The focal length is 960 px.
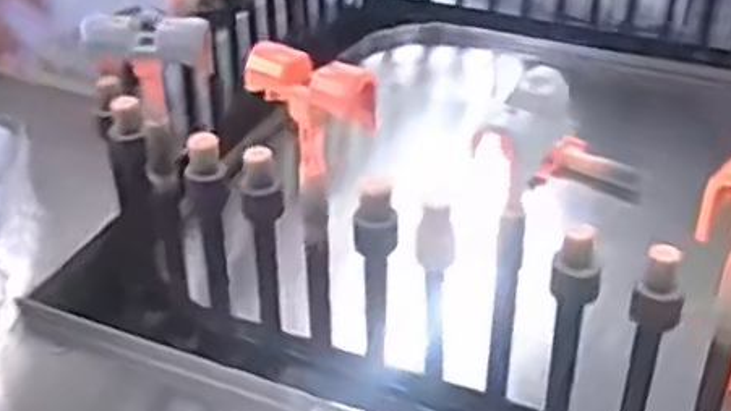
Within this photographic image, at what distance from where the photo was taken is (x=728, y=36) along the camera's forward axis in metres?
1.019

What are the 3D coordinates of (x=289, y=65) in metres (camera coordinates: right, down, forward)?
(-0.040, -0.074, 0.501)

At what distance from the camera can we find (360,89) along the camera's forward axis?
1.600ft

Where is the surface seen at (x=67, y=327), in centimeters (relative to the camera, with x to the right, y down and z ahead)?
(-21.6, 8.9, 69.0)

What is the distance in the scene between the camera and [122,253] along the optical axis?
28.06 inches

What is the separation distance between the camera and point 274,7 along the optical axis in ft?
3.069

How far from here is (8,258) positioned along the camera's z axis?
0.746 metres

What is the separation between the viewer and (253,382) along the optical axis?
2.075 ft

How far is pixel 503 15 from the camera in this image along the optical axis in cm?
110.2

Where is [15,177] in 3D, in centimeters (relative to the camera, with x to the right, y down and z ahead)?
(-28.8, -2.3, 77.7)

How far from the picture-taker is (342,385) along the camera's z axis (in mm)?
616

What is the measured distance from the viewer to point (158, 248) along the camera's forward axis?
0.692m

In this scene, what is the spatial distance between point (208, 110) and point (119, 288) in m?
0.228
